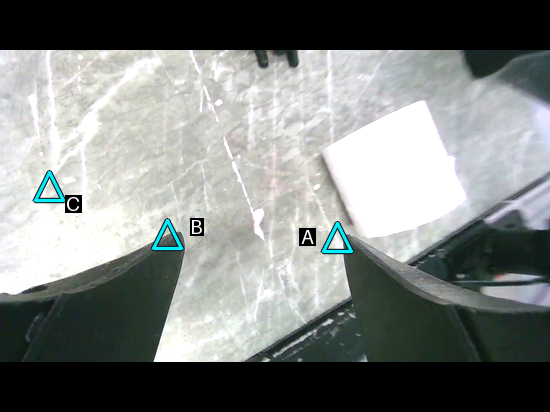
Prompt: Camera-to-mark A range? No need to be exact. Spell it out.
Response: thirteen inches

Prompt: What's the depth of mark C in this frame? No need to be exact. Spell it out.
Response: nine inches

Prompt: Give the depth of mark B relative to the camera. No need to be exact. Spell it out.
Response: ten inches

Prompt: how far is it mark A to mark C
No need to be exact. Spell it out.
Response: eleven inches

